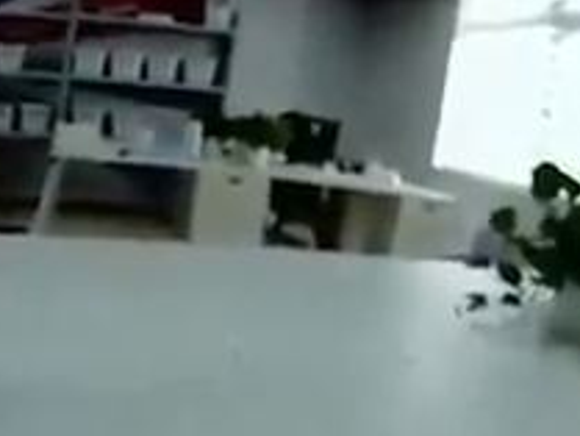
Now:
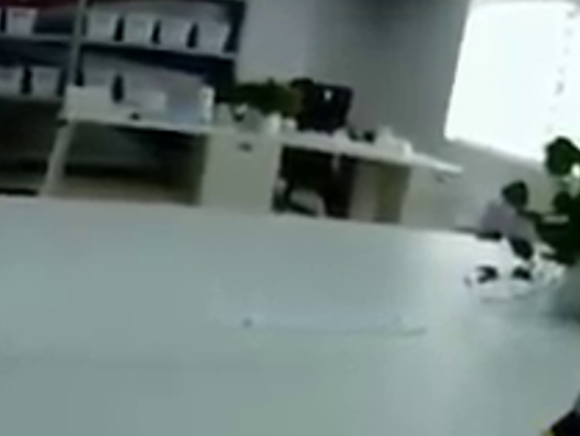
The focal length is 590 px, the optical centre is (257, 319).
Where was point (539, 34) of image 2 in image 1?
[524, 60]
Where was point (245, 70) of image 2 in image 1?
[233, 104]
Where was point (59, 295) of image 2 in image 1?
[52, 331]
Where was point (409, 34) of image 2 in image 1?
[395, 64]
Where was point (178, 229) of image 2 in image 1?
[170, 263]
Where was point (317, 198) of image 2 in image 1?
[307, 230]
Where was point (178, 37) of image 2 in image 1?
[166, 72]
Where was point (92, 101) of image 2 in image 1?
[82, 138]
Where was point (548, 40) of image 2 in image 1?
[532, 66]
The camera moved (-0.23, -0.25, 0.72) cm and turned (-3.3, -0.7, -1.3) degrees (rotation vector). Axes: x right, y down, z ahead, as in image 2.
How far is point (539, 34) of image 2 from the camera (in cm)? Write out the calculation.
Same point in image 1: (524, 60)
Lens distortion: too large to triangulate
Depth by eye ~ 329.4 cm
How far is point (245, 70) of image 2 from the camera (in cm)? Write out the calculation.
Same point in image 1: (233, 104)
Lens distortion: too large to triangulate
Depth by eye ~ 530.9 cm
